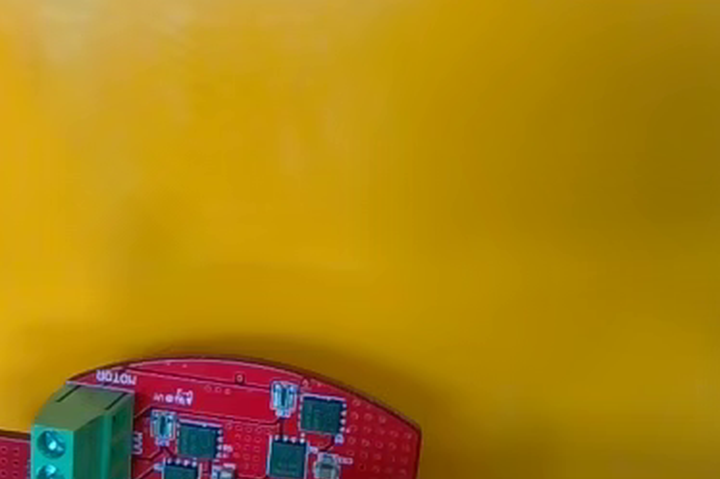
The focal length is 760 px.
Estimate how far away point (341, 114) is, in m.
0.11
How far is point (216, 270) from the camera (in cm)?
12.0
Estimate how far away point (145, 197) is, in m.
0.12
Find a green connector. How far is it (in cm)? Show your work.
Pixel: (81, 451)
Opposite edges: (32, 458), (130, 462)
Apparent size = √((130 − 32)² + (462 − 458)²) = 98 px
True size ≈ 1.4 cm
Distance = focal length × true size ÷ apparent size = 760 × 1.4 ÷ 98 = 10.9 cm
